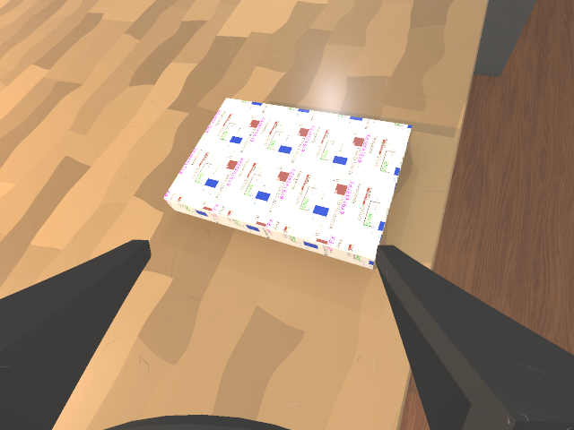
Estimate depth: the book at (x=295, y=177). Give it in centimeters.
Answer:
I'd estimate 30.4 cm.
How much distance separates the camera from the point at (x=194, y=206)? Give it in centimeters.
Answer:
30.9 cm.
Guess how far the point at (x=498, y=236) is from the lens. Give it in centimeters.
Answer:
113.5 cm or so.
Based on this photo, what's the distance between the book at (x=295, y=177) and the point at (x=194, y=206)? Give it in centimeters.
Answer:
~10.3 cm
In this image, is the point at (x=443, y=41) over 90 cm away from the camera?
Answer:
no
